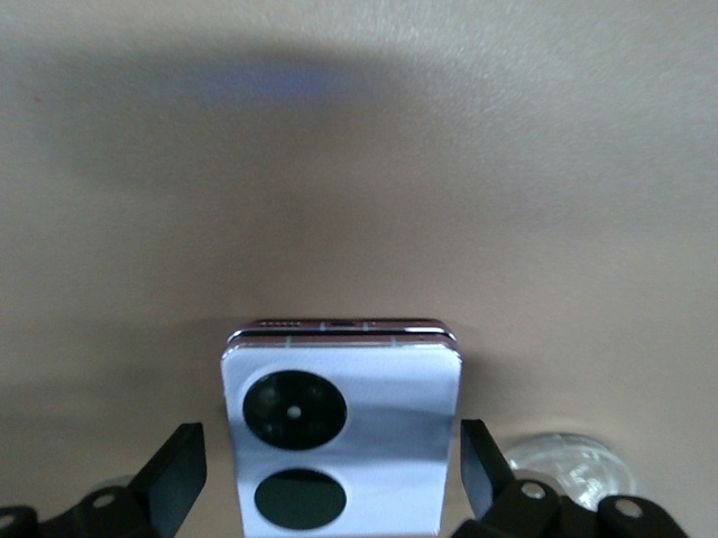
claw tip to the phone near [342, 404] distance: 33 mm
